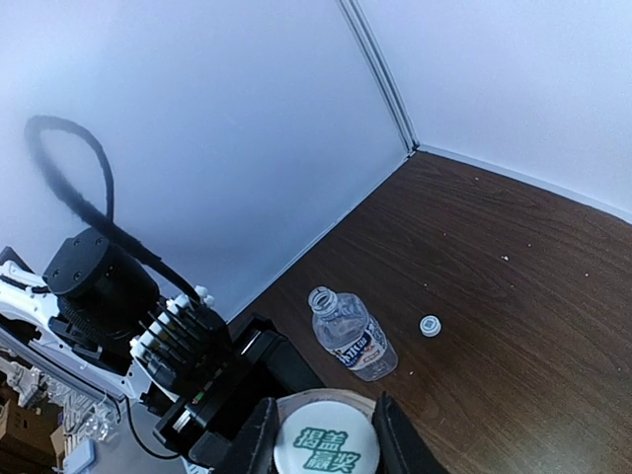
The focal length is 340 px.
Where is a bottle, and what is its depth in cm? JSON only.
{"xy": [348, 331], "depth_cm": 37.0}
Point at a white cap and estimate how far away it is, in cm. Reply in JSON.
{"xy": [328, 436], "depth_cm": 8.3}
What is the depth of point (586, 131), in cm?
39.8
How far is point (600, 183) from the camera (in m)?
0.427
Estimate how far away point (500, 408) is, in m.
0.343
